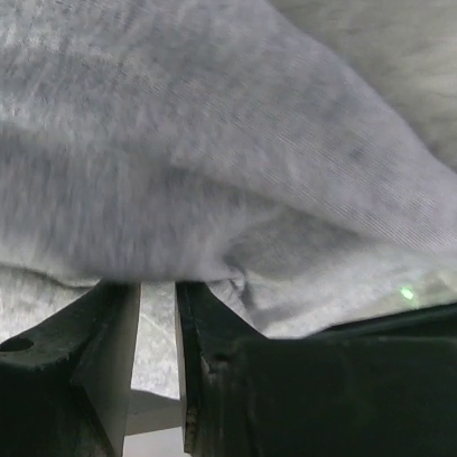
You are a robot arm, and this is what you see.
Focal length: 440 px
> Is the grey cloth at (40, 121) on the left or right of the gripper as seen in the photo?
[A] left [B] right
A
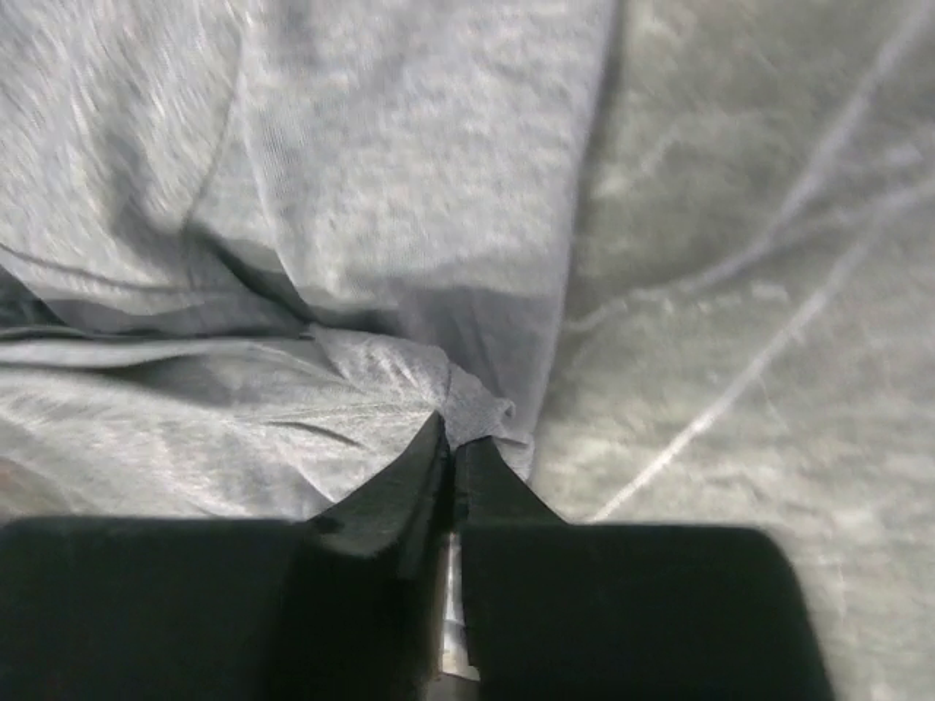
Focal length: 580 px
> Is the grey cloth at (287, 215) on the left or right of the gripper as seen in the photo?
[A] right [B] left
B
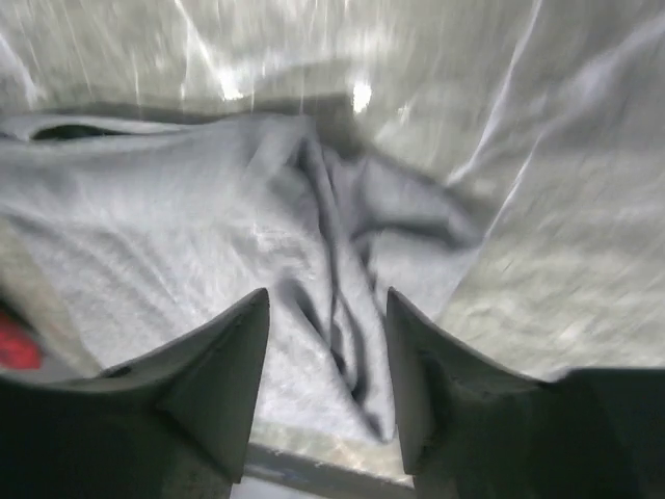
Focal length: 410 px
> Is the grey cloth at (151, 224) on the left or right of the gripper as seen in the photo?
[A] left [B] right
A
